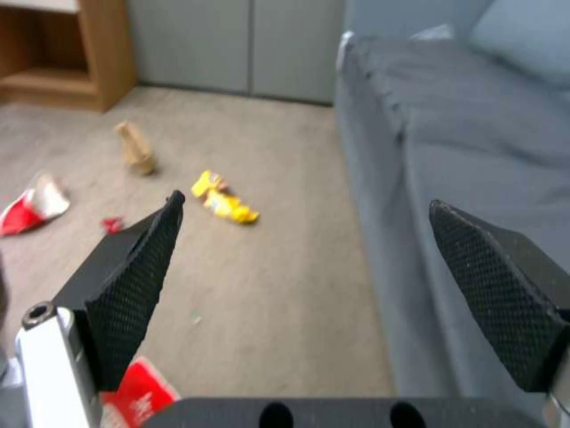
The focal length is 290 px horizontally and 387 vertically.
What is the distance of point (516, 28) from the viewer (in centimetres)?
70.1

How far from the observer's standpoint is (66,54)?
4.160 ft

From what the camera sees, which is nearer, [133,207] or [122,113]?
[133,207]

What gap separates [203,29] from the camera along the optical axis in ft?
4.09

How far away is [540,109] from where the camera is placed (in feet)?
1.62

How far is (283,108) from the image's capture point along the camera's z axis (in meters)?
1.30

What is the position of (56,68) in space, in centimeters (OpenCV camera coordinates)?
(-97.5, -48.4, 121.1)

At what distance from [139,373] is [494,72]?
2.862 feet

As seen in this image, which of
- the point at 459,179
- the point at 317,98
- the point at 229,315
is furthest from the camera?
the point at 317,98

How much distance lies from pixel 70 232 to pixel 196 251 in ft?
1.01

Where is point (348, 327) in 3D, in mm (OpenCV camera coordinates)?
(118, 154, 544)

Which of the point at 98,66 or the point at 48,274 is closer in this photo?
the point at 48,274

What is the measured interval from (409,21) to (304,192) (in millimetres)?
632

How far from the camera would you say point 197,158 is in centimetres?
93.8

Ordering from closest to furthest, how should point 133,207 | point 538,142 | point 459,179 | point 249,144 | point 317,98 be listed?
point 459,179, point 538,142, point 133,207, point 249,144, point 317,98

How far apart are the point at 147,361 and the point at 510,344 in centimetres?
50.8

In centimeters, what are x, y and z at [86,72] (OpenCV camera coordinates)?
(-85.1, -47.2, 121.6)

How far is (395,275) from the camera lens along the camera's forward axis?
0.38m

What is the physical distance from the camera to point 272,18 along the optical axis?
121.2 cm

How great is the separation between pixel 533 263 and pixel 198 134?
107.6 centimetres

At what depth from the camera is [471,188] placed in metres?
0.31

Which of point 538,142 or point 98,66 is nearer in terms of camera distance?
point 538,142

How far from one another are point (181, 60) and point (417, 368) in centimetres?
134.8
